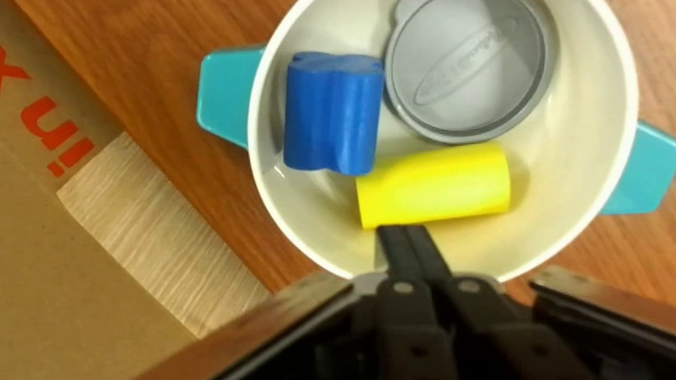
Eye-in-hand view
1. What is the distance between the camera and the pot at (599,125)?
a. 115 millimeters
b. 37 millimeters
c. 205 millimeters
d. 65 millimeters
c
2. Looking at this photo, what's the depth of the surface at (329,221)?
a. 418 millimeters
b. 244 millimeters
b
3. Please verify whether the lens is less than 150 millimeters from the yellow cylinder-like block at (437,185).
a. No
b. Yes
a
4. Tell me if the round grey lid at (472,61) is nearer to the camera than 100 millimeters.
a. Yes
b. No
b
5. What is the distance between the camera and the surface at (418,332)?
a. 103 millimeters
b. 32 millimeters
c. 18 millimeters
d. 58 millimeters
a
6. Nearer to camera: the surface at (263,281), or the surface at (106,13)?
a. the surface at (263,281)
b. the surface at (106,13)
b
